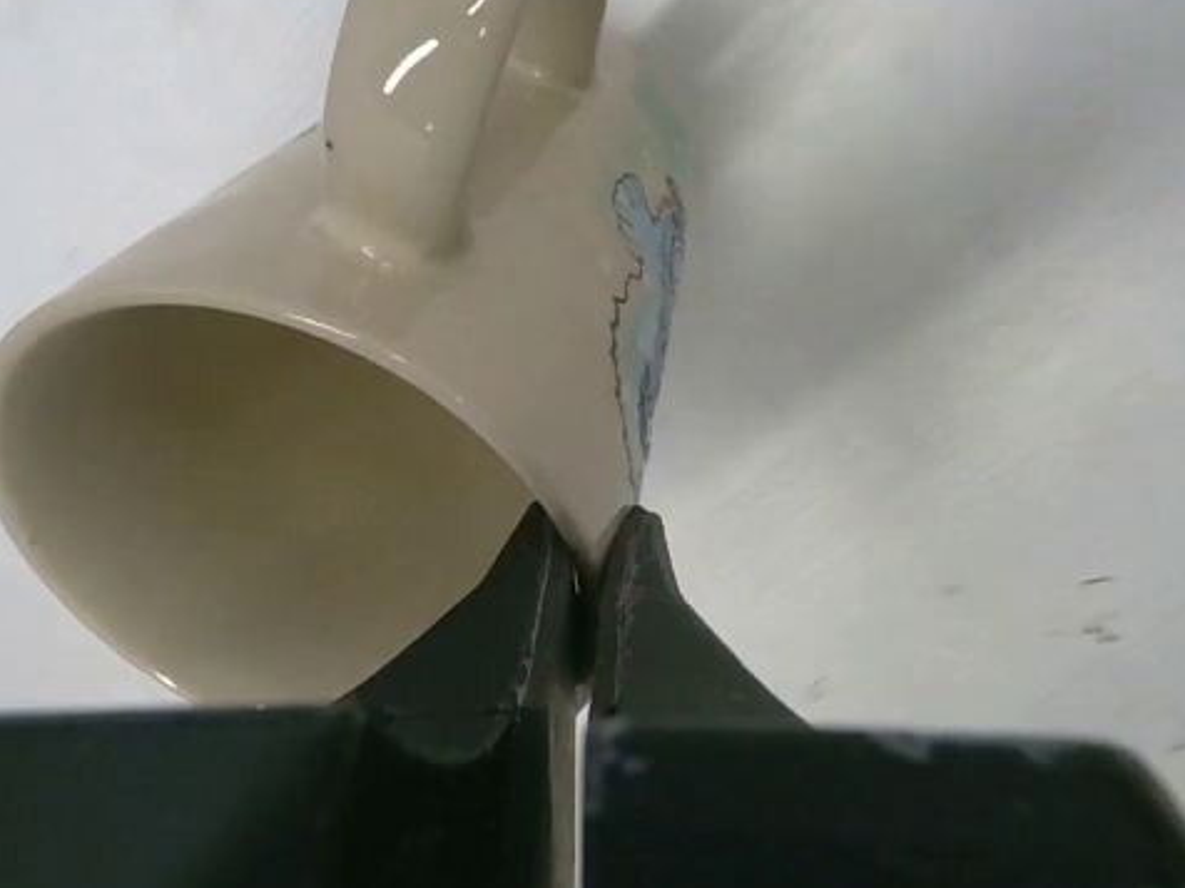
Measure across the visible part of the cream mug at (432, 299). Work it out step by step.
Physical size ≈ 13.9 cm
Endpoints: (124, 653), (633, 71)
Apparent size = √((633 − 124)² + (653 − 71)²) = 773 px
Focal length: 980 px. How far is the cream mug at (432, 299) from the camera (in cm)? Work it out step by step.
Depth = focal length × physical size / apparent size = 980 × 13.9 / 773 = 17.6 cm
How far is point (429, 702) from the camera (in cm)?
7.7
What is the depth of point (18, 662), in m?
0.363
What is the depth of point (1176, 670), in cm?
27.2
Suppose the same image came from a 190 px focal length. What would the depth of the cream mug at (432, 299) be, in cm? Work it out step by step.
Depth = focal length × physical size / apparent size = 190 × 13.9 / 773 = 3.4 cm
